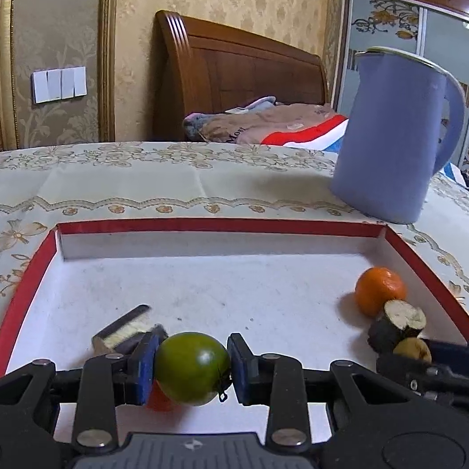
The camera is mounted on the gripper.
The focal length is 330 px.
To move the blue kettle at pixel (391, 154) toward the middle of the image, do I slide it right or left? left
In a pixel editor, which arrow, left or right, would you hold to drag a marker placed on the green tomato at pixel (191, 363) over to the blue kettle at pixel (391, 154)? right
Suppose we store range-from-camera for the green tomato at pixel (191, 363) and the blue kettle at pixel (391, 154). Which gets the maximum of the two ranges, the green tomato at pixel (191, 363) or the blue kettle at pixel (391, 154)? the blue kettle
